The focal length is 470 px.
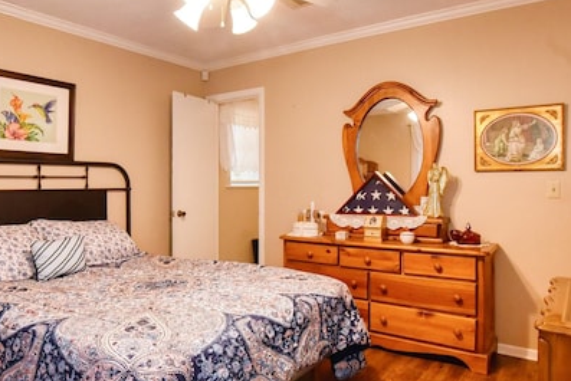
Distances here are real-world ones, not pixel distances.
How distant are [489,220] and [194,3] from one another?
248 cm

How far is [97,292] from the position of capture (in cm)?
229

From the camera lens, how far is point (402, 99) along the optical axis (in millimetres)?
3777

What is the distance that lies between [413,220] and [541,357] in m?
2.11

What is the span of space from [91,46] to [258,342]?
118 inches

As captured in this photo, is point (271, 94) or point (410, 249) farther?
point (271, 94)

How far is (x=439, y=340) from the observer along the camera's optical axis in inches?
124

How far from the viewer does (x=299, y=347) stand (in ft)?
7.19

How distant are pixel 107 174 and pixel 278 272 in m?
1.95

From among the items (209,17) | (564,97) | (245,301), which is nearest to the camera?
(245,301)

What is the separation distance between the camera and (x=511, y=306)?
3.38m

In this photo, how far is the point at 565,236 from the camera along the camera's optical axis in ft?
10.5

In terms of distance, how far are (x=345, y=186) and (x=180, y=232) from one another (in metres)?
1.61

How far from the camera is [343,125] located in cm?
407

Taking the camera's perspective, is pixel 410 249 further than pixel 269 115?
No

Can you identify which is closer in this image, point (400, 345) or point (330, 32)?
point (400, 345)

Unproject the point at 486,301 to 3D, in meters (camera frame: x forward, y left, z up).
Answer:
(3.11, -1.31, -0.73)

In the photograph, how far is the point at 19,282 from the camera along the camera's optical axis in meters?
2.56

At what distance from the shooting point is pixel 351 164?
399 centimetres

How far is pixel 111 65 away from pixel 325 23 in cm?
181

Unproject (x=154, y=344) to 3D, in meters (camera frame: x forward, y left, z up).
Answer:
(1.56, 0.45, -0.53)

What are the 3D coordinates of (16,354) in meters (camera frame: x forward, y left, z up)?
(1.76, 1.07, -0.65)

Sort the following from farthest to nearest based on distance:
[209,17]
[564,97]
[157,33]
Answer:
[157,33], [564,97], [209,17]
